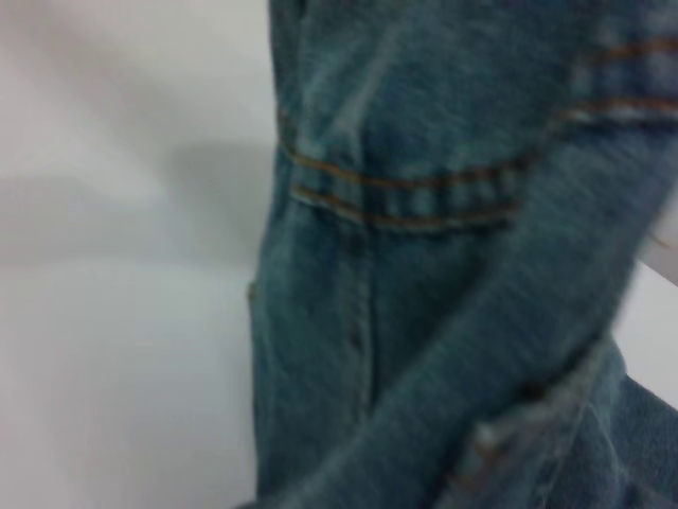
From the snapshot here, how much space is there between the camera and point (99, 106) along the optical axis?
36.3cm

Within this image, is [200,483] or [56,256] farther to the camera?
[56,256]

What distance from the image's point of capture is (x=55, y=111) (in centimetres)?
34.9

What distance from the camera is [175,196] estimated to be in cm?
31.4

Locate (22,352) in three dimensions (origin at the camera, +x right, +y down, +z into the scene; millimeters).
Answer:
(-113, 34, 227)

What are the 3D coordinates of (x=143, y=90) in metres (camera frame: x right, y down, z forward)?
(-0.121, -0.099, 0.387)

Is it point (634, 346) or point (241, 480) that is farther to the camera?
point (634, 346)

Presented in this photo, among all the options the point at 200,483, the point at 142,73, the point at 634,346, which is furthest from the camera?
the point at 142,73

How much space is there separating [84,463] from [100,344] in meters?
0.049

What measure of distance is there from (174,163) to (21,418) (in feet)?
0.532

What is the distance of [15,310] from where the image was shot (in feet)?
0.793

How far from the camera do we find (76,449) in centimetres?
20.3

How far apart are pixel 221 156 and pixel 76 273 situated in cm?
11.4

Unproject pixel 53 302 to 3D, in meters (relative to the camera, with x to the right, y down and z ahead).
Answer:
(-0.112, 0.018, 0.248)

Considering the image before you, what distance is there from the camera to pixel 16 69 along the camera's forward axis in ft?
1.233

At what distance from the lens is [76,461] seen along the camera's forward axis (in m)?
0.200

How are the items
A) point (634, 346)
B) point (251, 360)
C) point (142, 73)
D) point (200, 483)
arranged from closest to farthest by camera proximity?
point (200, 483)
point (251, 360)
point (634, 346)
point (142, 73)

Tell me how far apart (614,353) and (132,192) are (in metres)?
0.234

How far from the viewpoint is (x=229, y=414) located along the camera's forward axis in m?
0.224

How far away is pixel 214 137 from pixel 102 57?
0.108m

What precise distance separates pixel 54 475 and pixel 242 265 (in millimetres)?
116

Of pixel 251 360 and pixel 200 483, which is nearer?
pixel 200 483

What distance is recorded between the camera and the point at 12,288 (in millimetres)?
249
